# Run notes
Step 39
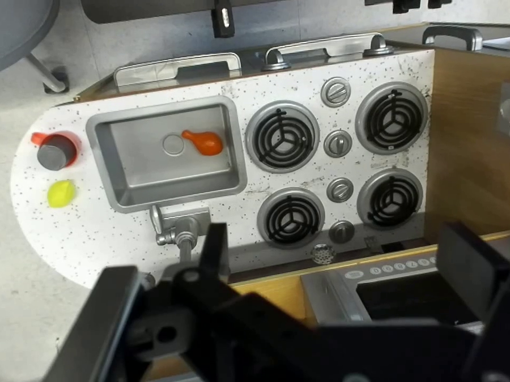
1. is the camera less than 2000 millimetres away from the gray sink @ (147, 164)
yes
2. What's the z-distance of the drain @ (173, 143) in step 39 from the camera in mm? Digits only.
750
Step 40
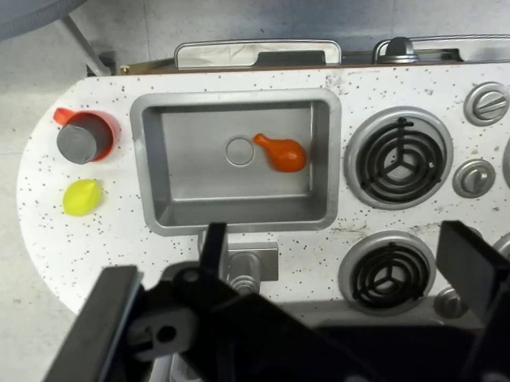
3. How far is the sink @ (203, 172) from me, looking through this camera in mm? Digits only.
571
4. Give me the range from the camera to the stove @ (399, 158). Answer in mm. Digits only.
450
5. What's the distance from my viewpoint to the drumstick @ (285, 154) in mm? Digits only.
511
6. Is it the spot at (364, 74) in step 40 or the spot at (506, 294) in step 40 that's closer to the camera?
spot at (506, 294) in step 40
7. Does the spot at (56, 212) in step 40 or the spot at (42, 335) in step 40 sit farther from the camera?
spot at (42, 335) in step 40
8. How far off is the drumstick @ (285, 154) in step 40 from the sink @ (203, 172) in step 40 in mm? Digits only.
130
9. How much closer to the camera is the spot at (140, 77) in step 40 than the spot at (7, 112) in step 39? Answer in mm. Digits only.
700
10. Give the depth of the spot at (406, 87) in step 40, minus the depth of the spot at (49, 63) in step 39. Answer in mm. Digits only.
-673
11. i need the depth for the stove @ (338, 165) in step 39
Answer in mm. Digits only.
701
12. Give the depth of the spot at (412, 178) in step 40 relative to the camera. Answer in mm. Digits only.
458
